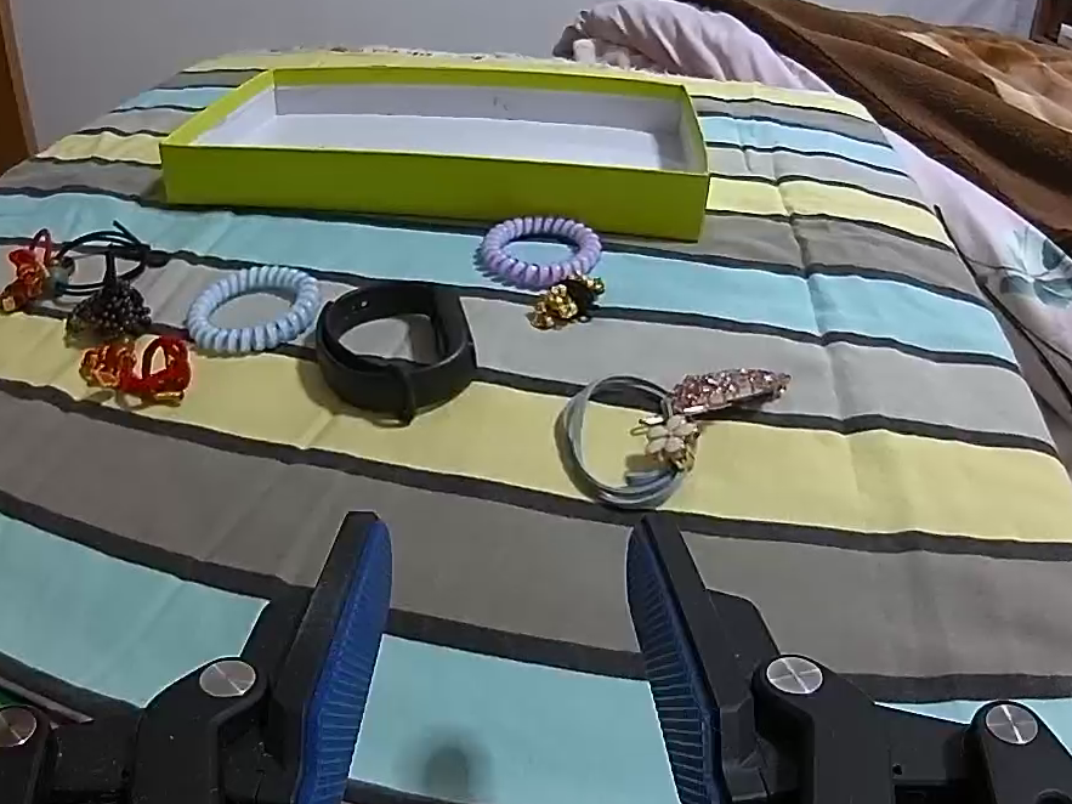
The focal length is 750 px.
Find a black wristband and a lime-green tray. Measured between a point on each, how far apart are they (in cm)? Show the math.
Black wristband: at (403, 390), depth: about 23.6 cm
Lime-green tray: at (519, 137), depth: about 43.5 cm
Gap across the image: about 14.5 cm
Depth gap = 43.5 - 23.6 = 19.9 cm
Straight-line distance = sqrt(gap across the image^2 + depth gap^2) = sqrt(14.5^2 + 19.9^2) = 24.6 cm
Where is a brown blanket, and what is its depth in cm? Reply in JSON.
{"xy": [930, 83], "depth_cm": 64.9}
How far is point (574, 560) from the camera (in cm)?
19.4
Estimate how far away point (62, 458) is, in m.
0.21
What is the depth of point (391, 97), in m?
0.47
